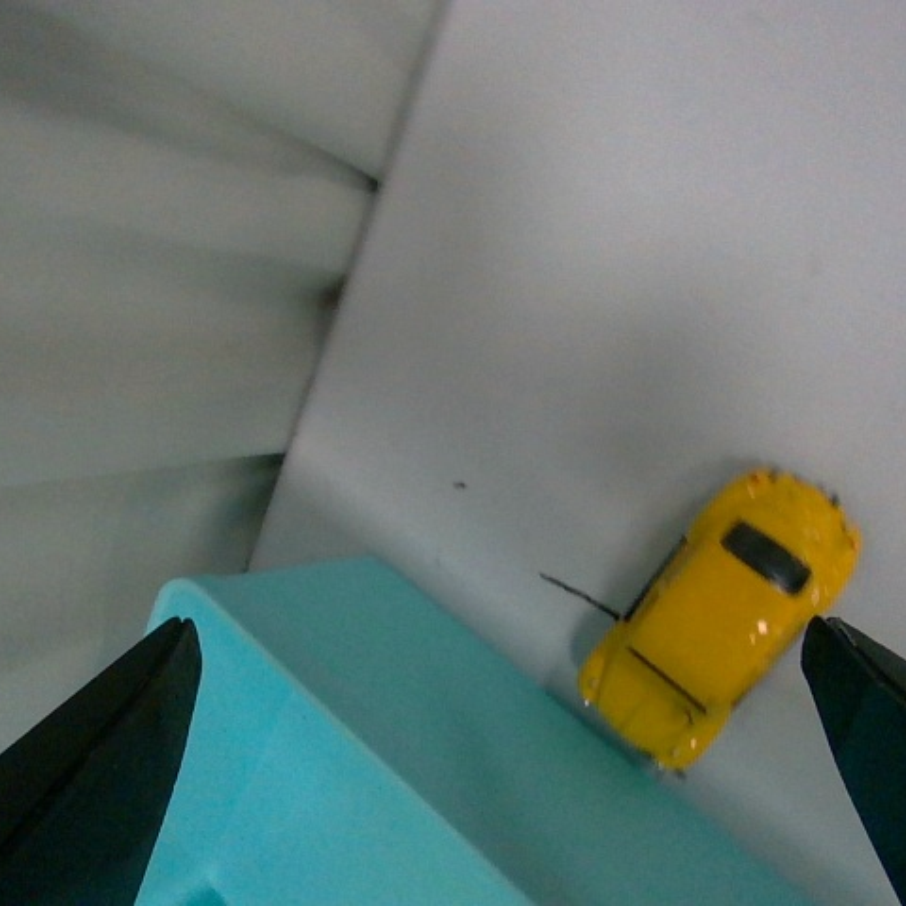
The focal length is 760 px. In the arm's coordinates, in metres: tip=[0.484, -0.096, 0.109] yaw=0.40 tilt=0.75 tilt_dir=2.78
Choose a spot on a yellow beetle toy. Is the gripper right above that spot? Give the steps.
Yellow beetle toy: at (721, 614)
Going straight down, the gripper lands at: (721, 527)
Error right in the picture ≈ 0.004 m
Error up in the picture ≈ -0.024 m
Picture right, in the arm's axes = (cos(yaw), sin(yaw)) = (cos(0.40), sin(0.40)) = (0.921, 0.389)
Picture up, in the arm's axes = (-sin(yaw), cos(yaw)) = (-0.389, 0.921)
Move = error right × picture right + error up × picture up = 0.004 × (0.921, 0.389) + (-0.024) × (-0.389, 0.921) = (0.013, -0.021) m
New position = tip + move = (0.484, -0.096) + (0.013, -0.021) = (0.497, -0.117) m
Distance to move = √(0.013² + (-0.021)²) = 0.025 m
Lined up (within 0.02 m)? 0.025 ≥ 0.02, so no
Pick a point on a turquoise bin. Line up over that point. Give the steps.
Turquoise bin: at (385, 755)
Going straight down, the gripper lands at: (721, 527)
Error right in the picture ≈ -0.071 m
Error up in the picture ≈ -0.063 m
Picture right, in the arm's axes = (cos(yaw), sin(yaw)) = (cos(0.40), sin(0.40)) = (0.921, 0.389)
Picture up, in the arm's axes = (-sin(yaw), cos(yaw)) = (-0.389, 0.921)
Move = error right × picture right + error up × picture up = -0.071 × (0.921, 0.389) + (-0.063) × (-0.389, 0.921) = (-0.041, -0.086) m
New position = tip + move = (0.484, -0.096) + (-0.041, -0.086) = (0.443, -0.182) m
Distance to move = √((-0.041)² + (-0.086)²) = 0.095 m
Lined up before moving (within 0.02 m)? 0.095 ≥ 0.02, so no
